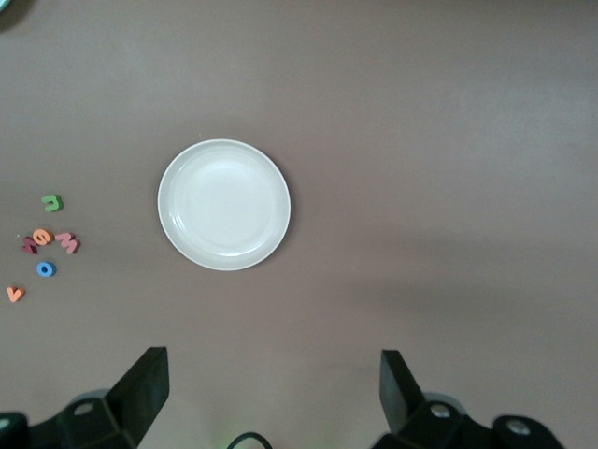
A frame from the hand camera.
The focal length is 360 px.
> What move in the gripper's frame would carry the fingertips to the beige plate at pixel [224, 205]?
0.104 m left, 0.045 m up, 0.404 m forward
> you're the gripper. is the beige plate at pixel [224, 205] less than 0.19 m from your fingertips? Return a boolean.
false
